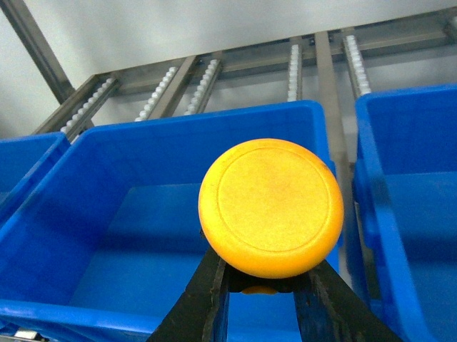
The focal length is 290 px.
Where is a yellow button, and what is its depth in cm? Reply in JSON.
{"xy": [270, 201], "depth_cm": 6.9}
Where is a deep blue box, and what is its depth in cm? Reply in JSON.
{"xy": [405, 179], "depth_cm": 46.5}
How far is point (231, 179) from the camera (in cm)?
7.2
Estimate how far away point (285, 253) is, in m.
0.063
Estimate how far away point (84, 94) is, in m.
1.089
